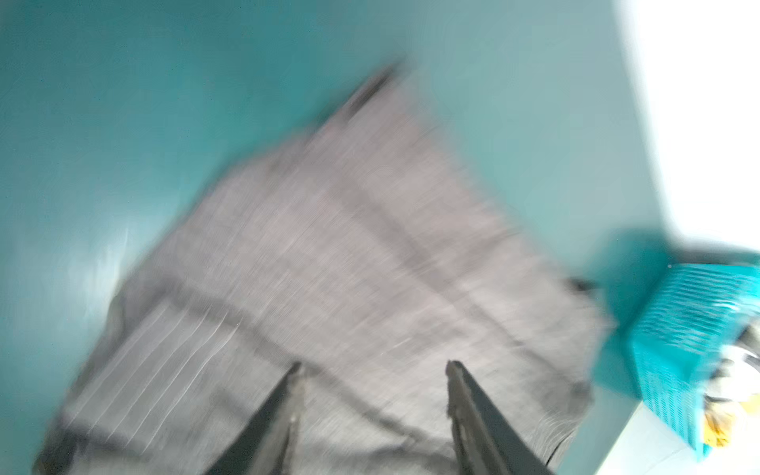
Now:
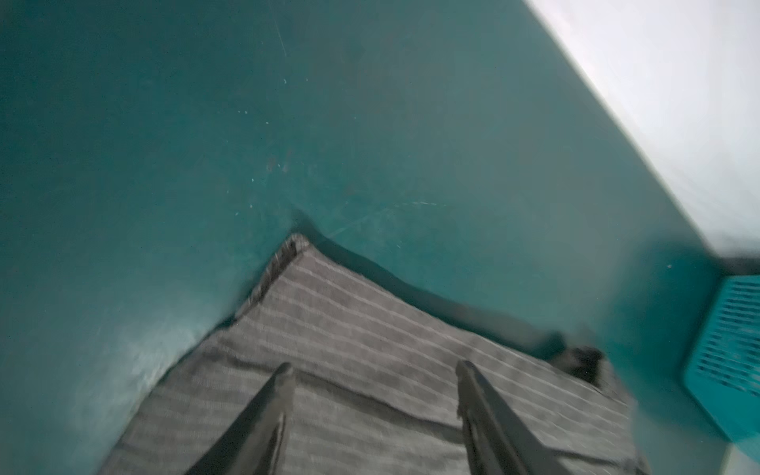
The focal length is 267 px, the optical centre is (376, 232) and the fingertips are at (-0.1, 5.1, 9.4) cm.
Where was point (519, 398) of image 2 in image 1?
[525, 297]
